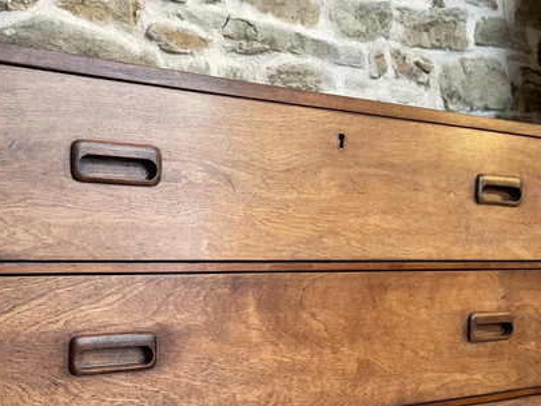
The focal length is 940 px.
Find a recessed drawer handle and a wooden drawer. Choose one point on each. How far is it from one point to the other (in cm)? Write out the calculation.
Recessed drawer handle: at (115, 163), depth ≈ 90.3 cm
Wooden drawer: at (223, 176), depth ≈ 94.1 cm
Difference in the image plane ≈ 10.6 cm
Depth difference = 94.1 − 90.3 = 3.8 cm
Straight-line distance = √(difference in the image plane² + depth difference²) = √(10.6² + 3.8²) = 11.3 cm
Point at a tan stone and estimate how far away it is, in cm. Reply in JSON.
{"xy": [68, 40], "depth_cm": 123.3}
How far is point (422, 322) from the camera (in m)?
1.071
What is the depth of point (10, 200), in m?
0.855
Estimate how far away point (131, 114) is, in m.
0.895
